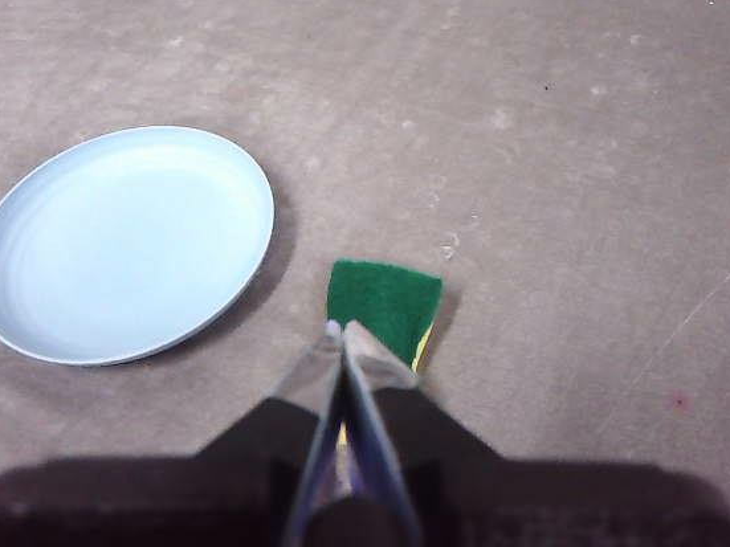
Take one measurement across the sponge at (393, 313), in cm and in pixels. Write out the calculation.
True size ≈ 6.3 cm
Edge pixels: (328, 293), (431, 325)
Size in pixels = √((431 − 328)² + (325 − 293)²) = 108 px
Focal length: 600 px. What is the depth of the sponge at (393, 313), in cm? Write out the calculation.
Distance from the camera = focal length × true size / size in pixels = 600 × 6.3 / 108 = 35.0 cm
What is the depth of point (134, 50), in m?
0.576
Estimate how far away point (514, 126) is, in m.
0.479
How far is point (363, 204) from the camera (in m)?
0.438
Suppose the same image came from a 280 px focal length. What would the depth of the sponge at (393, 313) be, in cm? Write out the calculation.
Distance from the camera = focal length × true size / size in pixels = 280 × 6.3 / 108 = 16.3 cm
